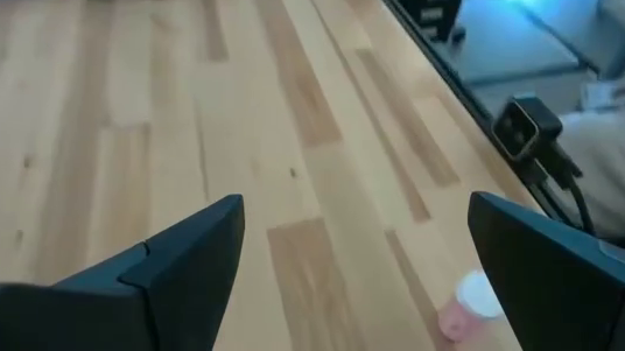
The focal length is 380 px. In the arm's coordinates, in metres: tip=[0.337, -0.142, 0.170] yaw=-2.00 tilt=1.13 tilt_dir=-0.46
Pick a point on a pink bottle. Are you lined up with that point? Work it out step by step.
Pink bottle: pixel (467, 307)
Spot straight below the gripper: below the picture
Gap right in the picture ≈ 0.079 m
Gap up in the picture ≈ 0.021 m
Picture right, in the arm's axes = (cos(yaw), sin(yaw)) = (cos(-2.00), sin(-2.00)) = (-0.416, -0.909)
Picture up, in the arm's axes = (-sin(yaw), cos(yaw)) = (0.909, -0.416)
Move = gap right × picture right + gap up × picture up = 0.079 × (-0.416, -0.909) + 0.021 × (0.909, -0.416) = (-0.014, -0.081) m
Goal = tip + move = (0.337, -0.142) + (-0.014, -0.081) = (0.323, -0.223) m
Distance to move = √((-0.014)² + (-0.081)²) = 0.082 m
Lined up (within 0.02 m)? 0.082 ≥ 0.02, so no
